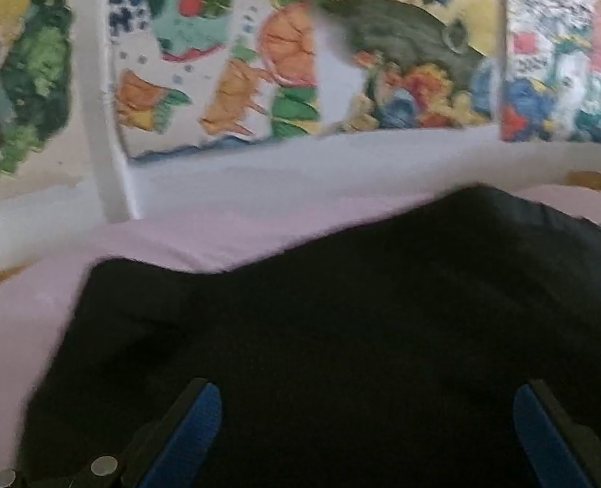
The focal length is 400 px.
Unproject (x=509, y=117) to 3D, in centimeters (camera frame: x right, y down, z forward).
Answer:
(30.7, -19.8, 51.3)

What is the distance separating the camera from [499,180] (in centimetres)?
55.7

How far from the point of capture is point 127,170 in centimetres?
51.5

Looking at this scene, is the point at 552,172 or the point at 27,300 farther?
the point at 552,172

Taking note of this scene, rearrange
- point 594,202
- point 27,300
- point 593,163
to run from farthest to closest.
1. point 593,163
2. point 594,202
3. point 27,300

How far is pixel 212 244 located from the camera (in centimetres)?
41.9

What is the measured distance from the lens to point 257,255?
40.0 cm

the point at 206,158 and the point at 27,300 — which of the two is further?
the point at 206,158

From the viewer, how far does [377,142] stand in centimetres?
52.9

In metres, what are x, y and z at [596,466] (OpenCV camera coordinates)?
(0.059, 0.046, 0.054)

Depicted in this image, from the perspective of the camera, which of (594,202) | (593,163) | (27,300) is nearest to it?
(27,300)

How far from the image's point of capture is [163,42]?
0.443 metres

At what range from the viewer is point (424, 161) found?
1.781 feet

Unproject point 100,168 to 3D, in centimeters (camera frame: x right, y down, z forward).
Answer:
(-29.0, -11.1, 50.8)

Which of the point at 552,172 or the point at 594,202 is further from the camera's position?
the point at 552,172

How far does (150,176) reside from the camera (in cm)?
52.3

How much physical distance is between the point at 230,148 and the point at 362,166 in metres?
0.184

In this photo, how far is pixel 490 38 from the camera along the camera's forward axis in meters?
0.458

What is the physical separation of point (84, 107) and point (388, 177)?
17.74 inches

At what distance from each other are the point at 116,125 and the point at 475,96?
1.653ft

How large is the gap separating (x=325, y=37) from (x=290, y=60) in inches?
2.10

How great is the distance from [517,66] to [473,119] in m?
0.113
